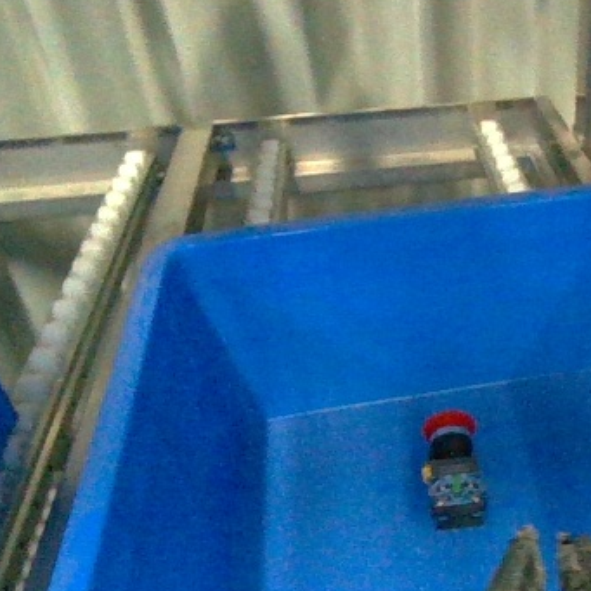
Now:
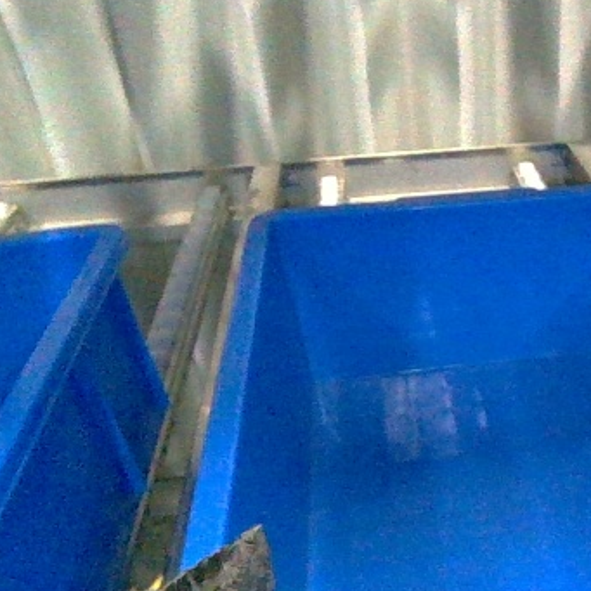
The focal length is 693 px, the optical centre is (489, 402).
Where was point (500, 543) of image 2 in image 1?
out of view
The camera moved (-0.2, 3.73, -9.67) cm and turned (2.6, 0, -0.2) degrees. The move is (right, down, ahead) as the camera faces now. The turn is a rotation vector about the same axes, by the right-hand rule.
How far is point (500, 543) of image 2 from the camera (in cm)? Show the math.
Match in image 1: out of view, so can't triangulate
Depth ≈ 52.3 cm
